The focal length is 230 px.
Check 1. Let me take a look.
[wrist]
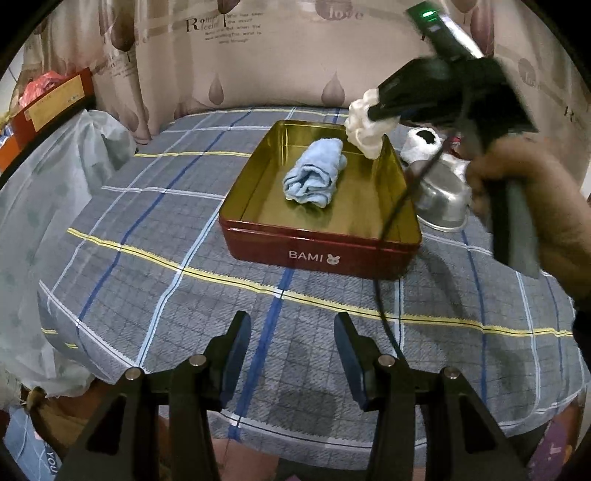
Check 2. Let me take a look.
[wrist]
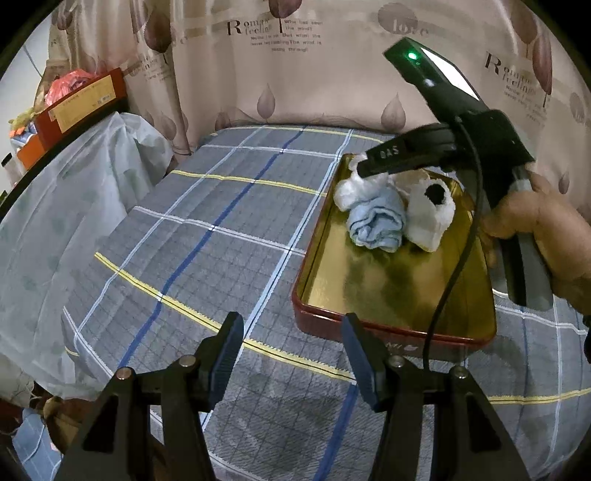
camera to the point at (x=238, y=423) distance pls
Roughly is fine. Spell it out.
Five inches
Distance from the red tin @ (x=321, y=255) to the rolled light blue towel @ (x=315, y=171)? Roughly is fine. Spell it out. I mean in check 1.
Four inches
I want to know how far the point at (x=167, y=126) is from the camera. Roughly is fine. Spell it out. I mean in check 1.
Twenty inches
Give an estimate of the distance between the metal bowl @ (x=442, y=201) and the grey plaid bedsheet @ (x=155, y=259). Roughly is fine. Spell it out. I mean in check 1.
Fourteen inches
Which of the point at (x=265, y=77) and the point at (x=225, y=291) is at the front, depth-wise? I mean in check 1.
The point at (x=225, y=291)
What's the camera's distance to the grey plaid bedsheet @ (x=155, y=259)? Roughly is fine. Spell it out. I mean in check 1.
Nine inches
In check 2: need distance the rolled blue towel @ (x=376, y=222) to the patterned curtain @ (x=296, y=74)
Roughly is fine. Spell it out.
Fifteen inches
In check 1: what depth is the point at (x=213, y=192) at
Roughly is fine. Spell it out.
Eleven inches
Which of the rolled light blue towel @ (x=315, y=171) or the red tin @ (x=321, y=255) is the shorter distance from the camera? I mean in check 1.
The red tin
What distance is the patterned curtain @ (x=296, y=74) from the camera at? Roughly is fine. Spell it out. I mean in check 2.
Fifteen inches
